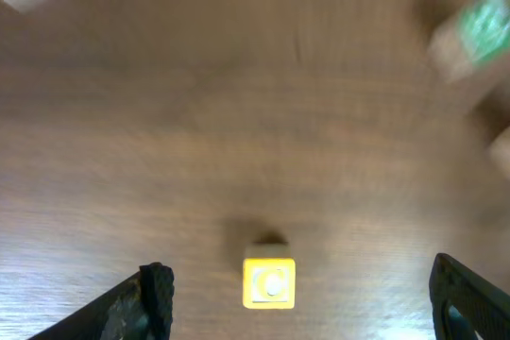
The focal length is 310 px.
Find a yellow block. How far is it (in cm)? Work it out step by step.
Location: (268, 273)
Opposite edges: (244, 283), (294, 283)
Size in pixels = 294 - 244 = 50 px
Physical size ≈ 2.9 cm
Distance from the camera = focal length × physical size / size in pixels = 310 × 2.9 / 50 = 18.0 cm
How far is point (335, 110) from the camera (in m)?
0.20
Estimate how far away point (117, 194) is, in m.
0.20
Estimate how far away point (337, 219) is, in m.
0.20
